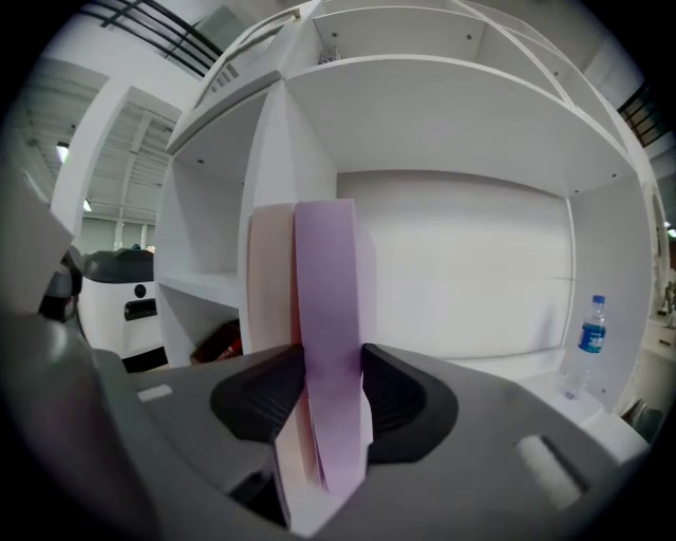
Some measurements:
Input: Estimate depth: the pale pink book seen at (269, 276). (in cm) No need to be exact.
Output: 11 cm
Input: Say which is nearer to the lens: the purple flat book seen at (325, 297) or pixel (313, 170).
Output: The purple flat book seen at (325, 297)
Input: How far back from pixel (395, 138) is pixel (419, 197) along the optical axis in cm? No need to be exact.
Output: 11 cm
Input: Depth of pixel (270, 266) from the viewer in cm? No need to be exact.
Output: 11 cm
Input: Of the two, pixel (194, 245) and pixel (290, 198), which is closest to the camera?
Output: Pixel (290, 198)
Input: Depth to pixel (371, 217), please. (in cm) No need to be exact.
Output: 37 cm
